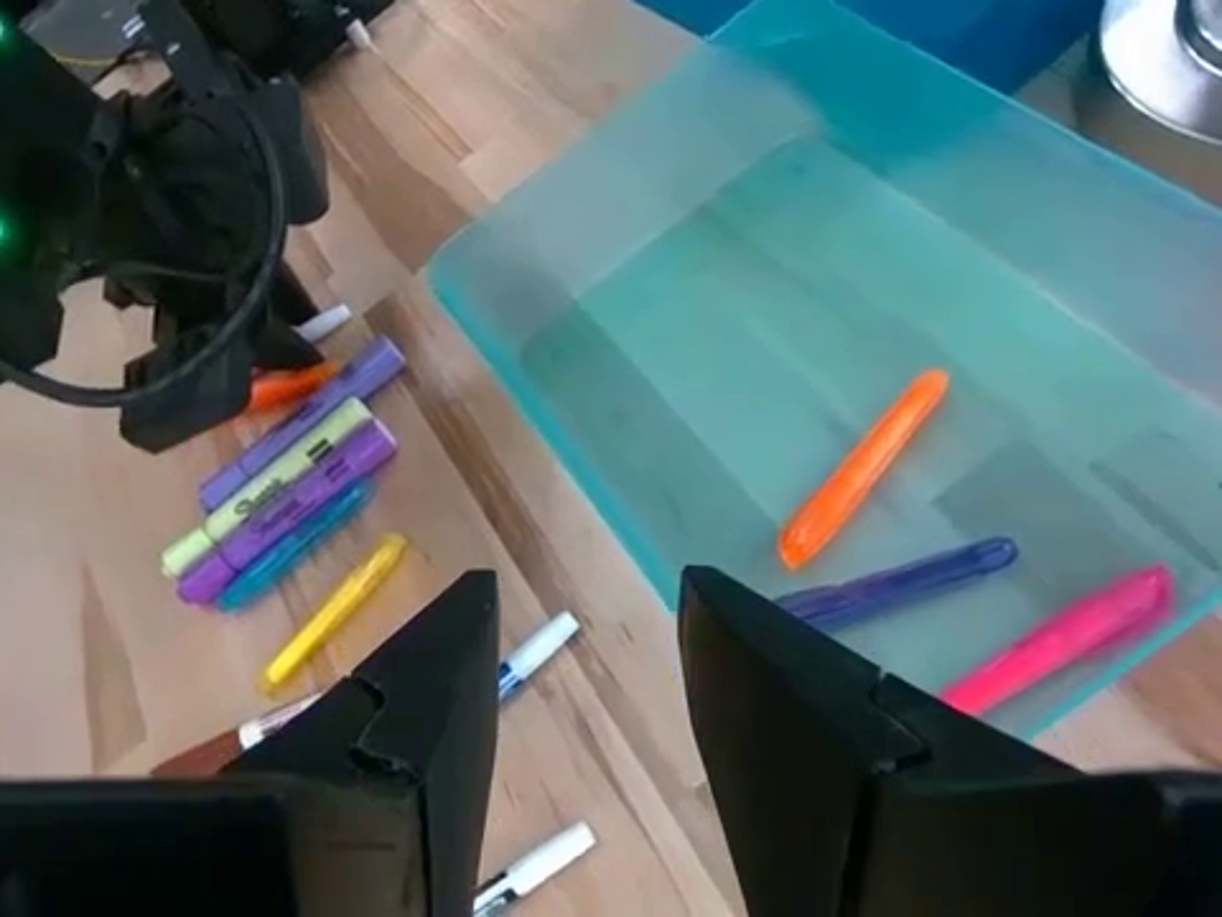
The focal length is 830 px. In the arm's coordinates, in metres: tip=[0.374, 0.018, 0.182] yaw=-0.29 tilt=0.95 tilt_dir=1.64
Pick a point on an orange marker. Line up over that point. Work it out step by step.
Orange marker: at (866, 464)
Going straight down, the gripper lands at: (817, 781)
Offset right in the picture ≈ 0.034 m
Offset up in the picture ≈ 0.100 m
Picture right, in the arm's axes = (cos(yaw), sin(yaw)) = (cos(-0.29), sin(-0.29)) = (0.958, -0.286)
Picture up, in the arm's axes = (-sin(yaw), cos(yaw)) = (0.286, 0.958)
Move = offset right * picture right + offset up * picture up = 0.034 * (0.958, -0.286) + 0.100 * (0.286, 0.958) = (0.061, 0.086) m
Target = tip + move = (0.374, 0.018) + (0.061, 0.086) = (0.435, 0.104) m
Length of the move = sqrt(0.061^2 + 0.086^2) = 0.105 m
Lined up before the move (within 0.02 m)? 0.105 >= 0.02, so no
